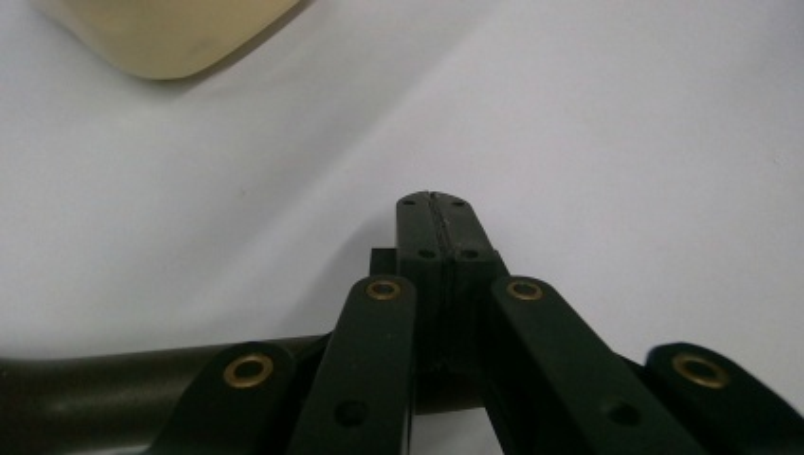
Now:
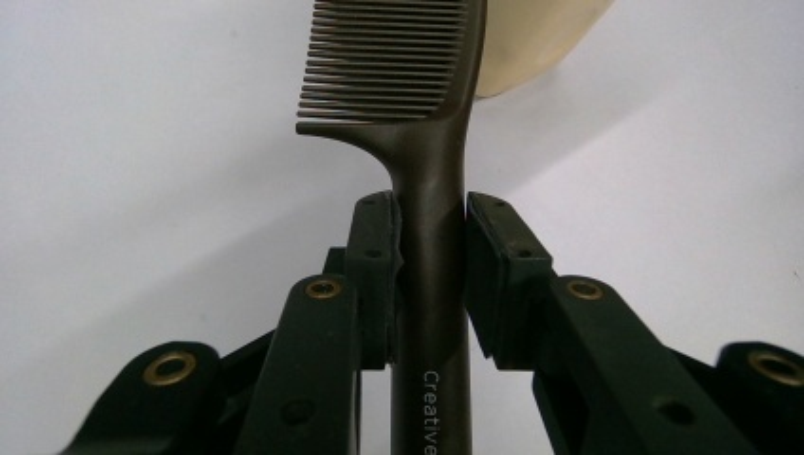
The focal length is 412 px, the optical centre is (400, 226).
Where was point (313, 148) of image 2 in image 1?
out of view
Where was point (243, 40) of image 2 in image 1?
out of view
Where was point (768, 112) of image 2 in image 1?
out of view
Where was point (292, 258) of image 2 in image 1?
out of view
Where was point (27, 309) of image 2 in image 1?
out of view
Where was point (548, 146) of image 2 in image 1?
[333, 123]
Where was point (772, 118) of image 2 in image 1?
out of view
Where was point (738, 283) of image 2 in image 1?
[739, 253]
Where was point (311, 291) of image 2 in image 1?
on the gripper
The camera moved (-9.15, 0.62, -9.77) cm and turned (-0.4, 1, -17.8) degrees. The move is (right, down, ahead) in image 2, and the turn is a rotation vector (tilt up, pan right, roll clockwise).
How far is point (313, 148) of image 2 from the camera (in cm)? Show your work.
Match in image 1: out of view, so can't triangulate
Estimated depth ≈ 18.8 cm
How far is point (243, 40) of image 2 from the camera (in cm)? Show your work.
Match in image 1: out of view, so can't triangulate
Estimated depth ≈ 19.9 cm
